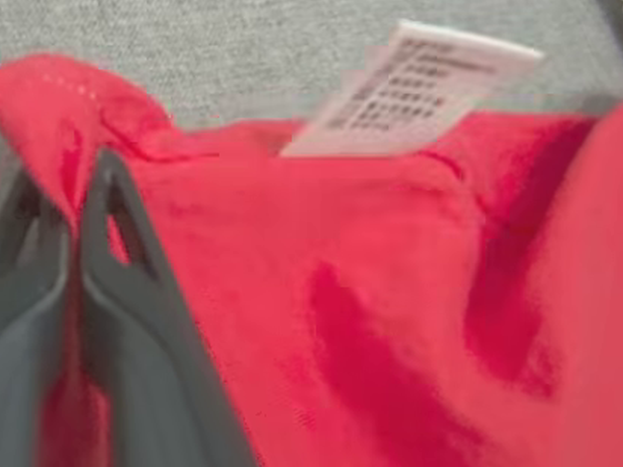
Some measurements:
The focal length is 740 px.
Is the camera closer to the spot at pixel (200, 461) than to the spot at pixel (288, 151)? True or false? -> True.
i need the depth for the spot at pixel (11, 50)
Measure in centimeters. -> Around 12.0 cm.
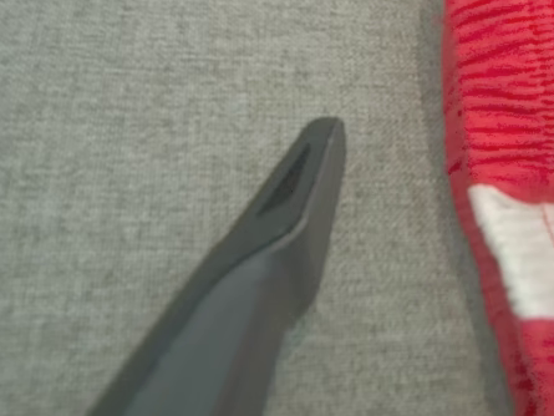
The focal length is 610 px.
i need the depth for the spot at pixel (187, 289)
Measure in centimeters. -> Around 8.0 cm.
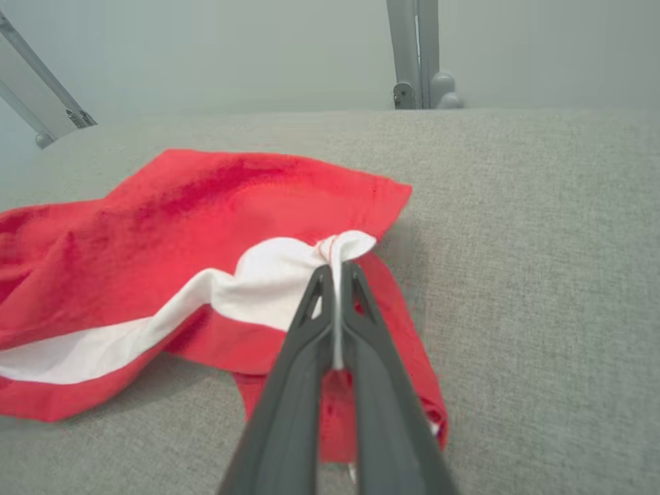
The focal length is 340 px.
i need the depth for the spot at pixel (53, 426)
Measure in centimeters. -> Around 18.7 cm.
